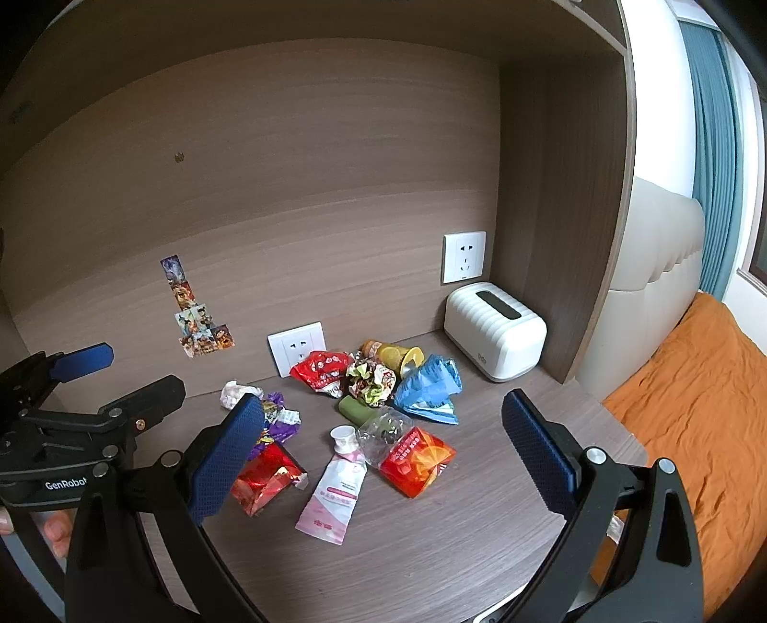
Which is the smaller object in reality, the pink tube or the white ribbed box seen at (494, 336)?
the pink tube
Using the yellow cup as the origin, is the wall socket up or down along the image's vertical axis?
up
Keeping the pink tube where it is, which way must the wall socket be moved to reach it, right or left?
left
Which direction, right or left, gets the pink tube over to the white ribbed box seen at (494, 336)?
right
